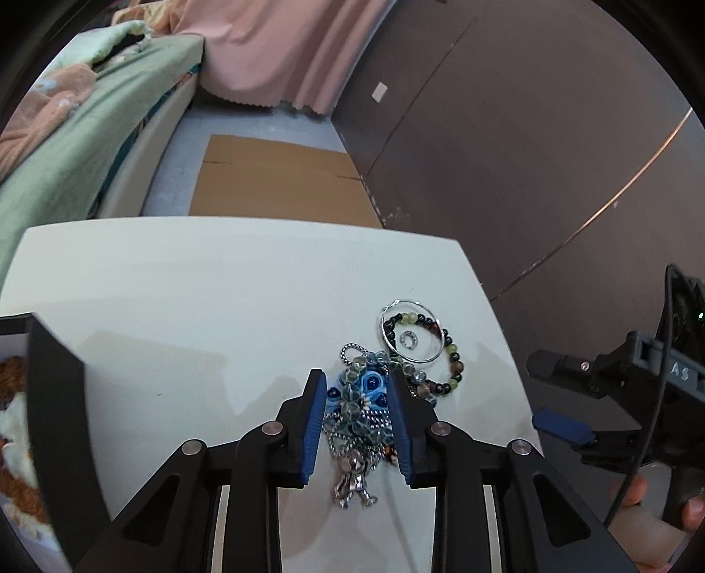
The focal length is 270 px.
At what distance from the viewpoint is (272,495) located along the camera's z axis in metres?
0.05

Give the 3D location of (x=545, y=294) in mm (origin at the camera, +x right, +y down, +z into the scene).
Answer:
(399, -25, 468)

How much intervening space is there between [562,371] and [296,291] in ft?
0.53

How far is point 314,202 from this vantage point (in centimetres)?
88.1

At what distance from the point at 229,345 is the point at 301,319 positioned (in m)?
0.05

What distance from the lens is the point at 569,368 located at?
10.2cm

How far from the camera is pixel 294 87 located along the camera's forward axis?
1025mm

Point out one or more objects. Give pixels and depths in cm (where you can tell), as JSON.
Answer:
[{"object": "dark wall", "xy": [507, 154], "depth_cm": 50.3}, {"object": "black box", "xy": [53, 397]}, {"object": "white table", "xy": [198, 282], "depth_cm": 14.2}, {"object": "dark beaded bracelet", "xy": [441, 353]}, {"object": "bed", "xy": [88, 132]}]

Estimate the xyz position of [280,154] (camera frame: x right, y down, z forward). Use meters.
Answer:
(-0.303, -0.617, 0.954)

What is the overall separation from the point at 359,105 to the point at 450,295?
126.9 cm

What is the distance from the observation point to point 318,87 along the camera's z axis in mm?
1070

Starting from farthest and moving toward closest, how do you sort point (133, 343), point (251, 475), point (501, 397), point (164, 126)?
point (164, 126), point (501, 397), point (133, 343), point (251, 475)

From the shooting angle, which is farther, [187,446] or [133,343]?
[133,343]

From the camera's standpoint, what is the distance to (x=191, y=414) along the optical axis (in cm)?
10.8

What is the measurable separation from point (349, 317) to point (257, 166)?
93.4 cm

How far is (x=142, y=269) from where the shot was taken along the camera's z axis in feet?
0.42

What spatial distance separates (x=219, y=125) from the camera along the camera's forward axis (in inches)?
35.79

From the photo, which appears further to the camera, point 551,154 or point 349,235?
point 551,154
